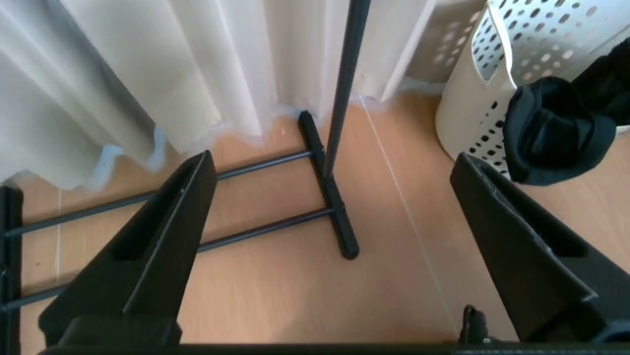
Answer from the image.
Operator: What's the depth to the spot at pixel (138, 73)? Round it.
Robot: Its depth is about 0.54 metres.
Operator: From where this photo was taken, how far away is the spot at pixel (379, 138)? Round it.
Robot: Looks like 0.88 metres.
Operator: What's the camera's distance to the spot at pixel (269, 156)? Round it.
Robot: Estimated at 0.85 metres.
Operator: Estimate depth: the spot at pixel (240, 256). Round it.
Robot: About 0.74 metres from the camera.
